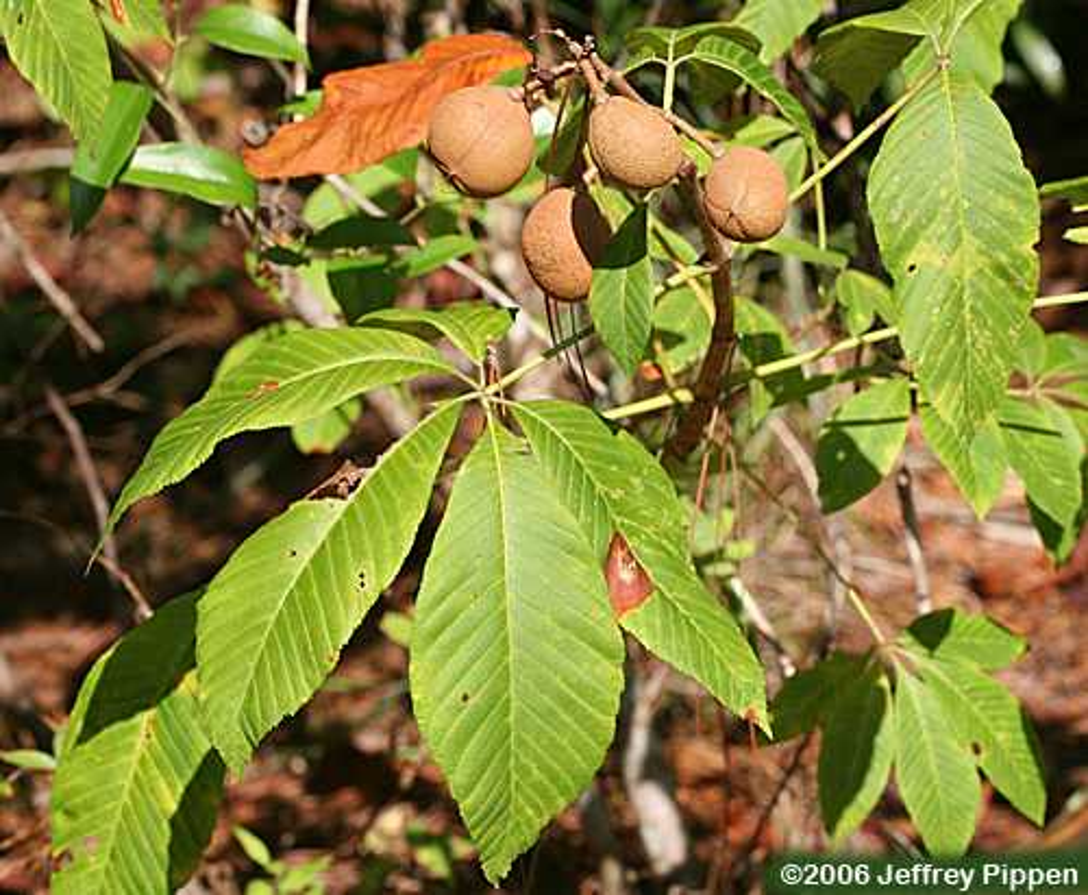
Please tell me the depth of the brown withered leaf at pixel (381, 107) as seen from the camera. Measure in cm.
76.4
In terms of distance to the camera, which is greater: the twig at pixel (716, 334) or the palmate leaf at pixel (512, 652)?
twig
Estimate how far from the lens the cluster of buckeye fruit at pixel (623, 162) is. Measure in cm.
61.6
How far into the scene is the round brown fruit at pixel (564, 242), counting from the camera (cm)?
66.0
Under 60 centimetres from the camera, the point at (960, 750)? Write 1 for yes and 0 for no.
0
Does the gap between the lens and the point at (730, 51) exceed 100 centimetres? Write 1 for yes and 0 for no.
0
